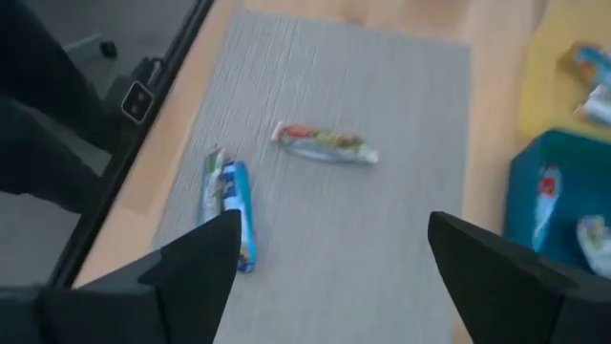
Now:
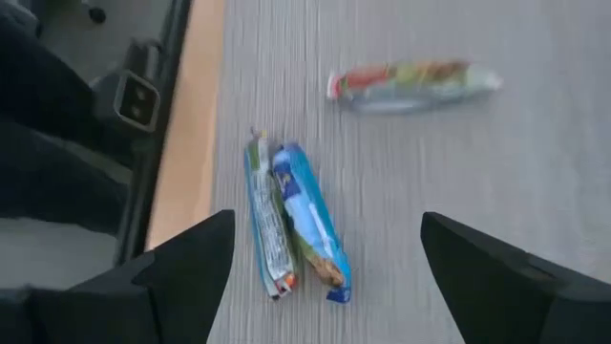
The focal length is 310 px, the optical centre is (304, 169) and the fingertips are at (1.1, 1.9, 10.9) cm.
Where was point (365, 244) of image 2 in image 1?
[271, 238]
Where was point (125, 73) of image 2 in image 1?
[133, 81]
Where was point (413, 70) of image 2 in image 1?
[330, 136]
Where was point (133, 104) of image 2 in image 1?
[133, 102]
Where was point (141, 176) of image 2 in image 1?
[123, 157]
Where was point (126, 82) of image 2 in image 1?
[132, 87]
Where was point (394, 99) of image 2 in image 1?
[314, 151]
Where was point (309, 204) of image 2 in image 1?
[241, 205]
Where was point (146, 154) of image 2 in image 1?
[131, 140]
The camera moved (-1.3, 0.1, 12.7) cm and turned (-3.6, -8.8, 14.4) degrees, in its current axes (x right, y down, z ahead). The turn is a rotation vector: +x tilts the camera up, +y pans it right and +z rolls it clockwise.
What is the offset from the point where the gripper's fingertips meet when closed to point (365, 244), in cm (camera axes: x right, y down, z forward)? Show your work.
Same point in image 1: (271, 238)
Lens distortion: small
Without the rotation = (271, 238) rotated by (3.6, 8.8, -14.4) degrees = (334, 218)
Shift in x = 334 − 365 = -31 px
Pixels from centre = 334 − 304 = 30 px
Depth = (focal length × move right − pixels from centre × move ahead) / shift = (310 × (-1.3) − 30 × 12.7) / (-31) = (-403 − 381) / (-31) = -784 / (-31) = 25.3 cm
Right of the camera = (x − centre x) × depth / focal length = (365 − 304) × 25.3 / 310 = 5.0 cm
Down from the camera = (y − centre y) × depth / focal length = (244 − 169) × 25.3 / 310 = 6.1 cm
From the fingertips = (right, down, depth) − fingertips = (5.0, 6.1, 25.3) − (1.1, 1.9, 10.9) = (3.9, 4.2, 14.4) cm
Is that point where the fingertips would close? no
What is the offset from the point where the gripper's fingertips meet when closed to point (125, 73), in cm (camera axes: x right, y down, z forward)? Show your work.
Same point in image 1: (133, 81)
Lens distortion: small
Without the rotation = (133, 81) rotated by (3.6, 8.8, -14.4) degrees = (171, 104)
Shift in x = 171 − 125 = 46 px
Pixels from centre = 171 − 304 = -133 px
Depth = (focal length × move right − pixels from centre × move ahead) / shift = (310 × (-1.3) − (-133) × 12.7) / 46 = (-403 − (-1689.1)) / 46 = 1286.1 / 46 = 28.0 cm
Right of the camera ≈ -16.4 cm
Down from the camera ≈ -8.8 cm
From the fingertips = (right, down, depth) − fingertips = (-16.4, -8.8, 28.0) − (1.1, 1.9, 10.9) = (-17.5, -10.7, 17.1) cm
Is that point where the fingertips would close? no
